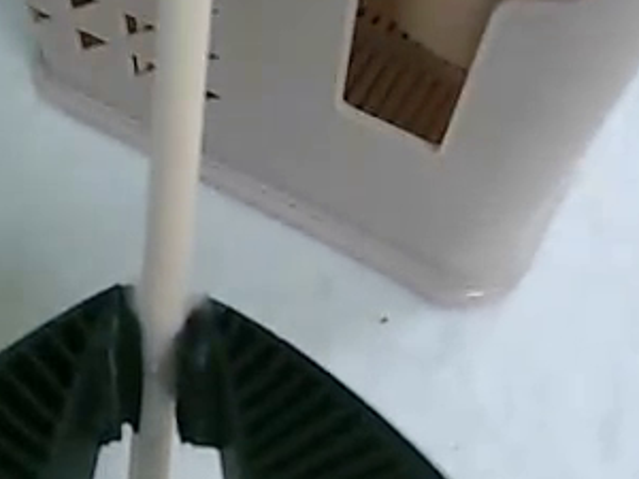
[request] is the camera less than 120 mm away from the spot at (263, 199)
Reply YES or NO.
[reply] NO
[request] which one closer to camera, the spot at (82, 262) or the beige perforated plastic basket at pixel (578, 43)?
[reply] The beige perforated plastic basket at pixel (578, 43) is closer to the camera.
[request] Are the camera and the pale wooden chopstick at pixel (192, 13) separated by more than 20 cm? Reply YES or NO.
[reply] NO
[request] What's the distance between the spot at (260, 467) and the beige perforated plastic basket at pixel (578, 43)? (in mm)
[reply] It's about 91 mm.
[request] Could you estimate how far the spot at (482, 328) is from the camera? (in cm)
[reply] Looks like 24.2 cm.
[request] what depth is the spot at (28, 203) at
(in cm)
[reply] I'd estimate 25.0 cm.
